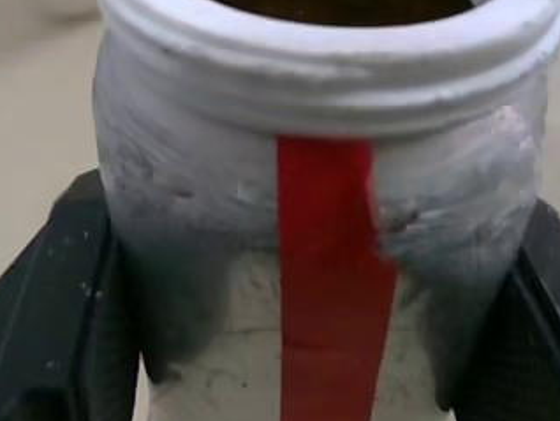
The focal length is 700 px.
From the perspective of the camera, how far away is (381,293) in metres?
0.063

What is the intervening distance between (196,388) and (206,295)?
0.052 ft

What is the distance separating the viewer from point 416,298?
6.5 centimetres

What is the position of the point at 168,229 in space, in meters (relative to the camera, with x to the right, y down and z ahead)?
(-0.010, 0.002, 0.064)

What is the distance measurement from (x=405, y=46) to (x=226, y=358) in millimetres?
36

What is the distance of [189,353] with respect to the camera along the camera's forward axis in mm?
73

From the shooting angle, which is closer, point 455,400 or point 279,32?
point 279,32

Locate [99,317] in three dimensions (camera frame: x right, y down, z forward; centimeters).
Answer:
(-1.6, 1.0, 6.4)

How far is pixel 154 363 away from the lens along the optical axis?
3.18 inches

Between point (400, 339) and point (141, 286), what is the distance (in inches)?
1.04

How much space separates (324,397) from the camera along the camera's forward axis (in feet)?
0.237

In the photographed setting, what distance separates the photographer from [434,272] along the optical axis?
63mm

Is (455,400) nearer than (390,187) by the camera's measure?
No

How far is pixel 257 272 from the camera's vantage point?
0.203ft

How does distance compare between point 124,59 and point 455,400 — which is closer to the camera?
point 124,59

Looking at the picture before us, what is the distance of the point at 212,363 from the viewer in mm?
72

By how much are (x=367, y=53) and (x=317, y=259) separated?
0.018 m

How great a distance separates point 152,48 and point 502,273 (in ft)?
0.132

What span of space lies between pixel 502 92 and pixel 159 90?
2.8 cm

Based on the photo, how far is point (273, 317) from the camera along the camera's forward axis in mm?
65

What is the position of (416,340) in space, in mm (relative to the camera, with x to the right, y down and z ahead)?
(13, 12, 69)
